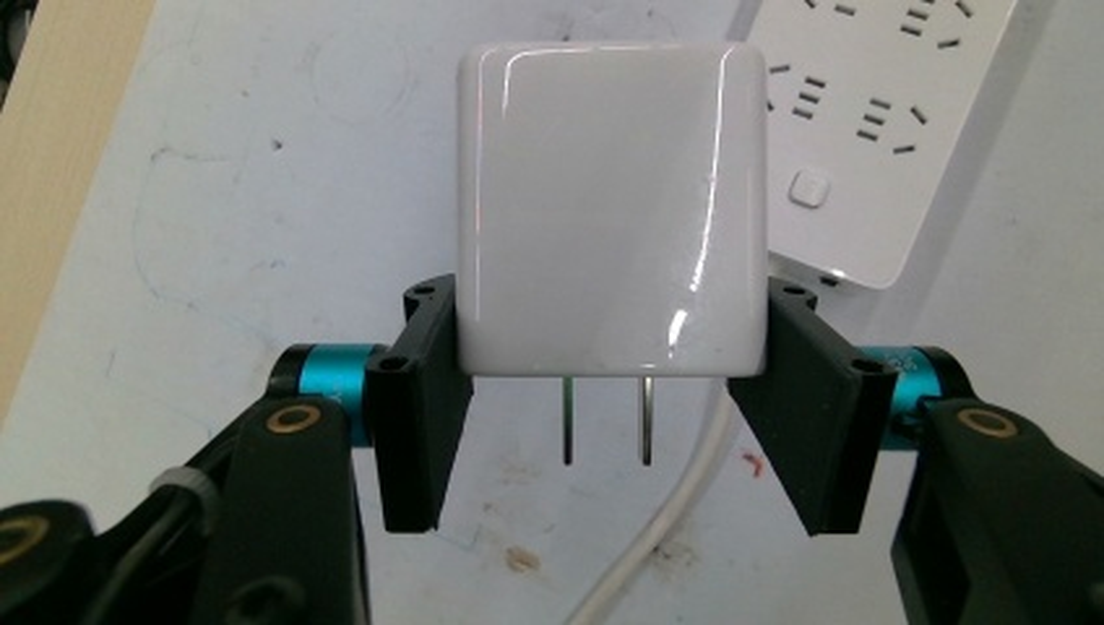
(1) width of the white plug adapter at pixel (x=610, y=279)? I need it in mm. Digits only.
Solution: 50
(2) Compare the depth of the white plug adapter at pixel (x=610, y=279) and the power strip at pixel (x=894, y=71); which is closer to the camera?
Solution: white plug adapter
(3) Q: distance between the power strip at pixel (x=894, y=71) and the white plug adapter at pixel (x=610, y=279)? I need it in mm. Digits only.
Solution: 188
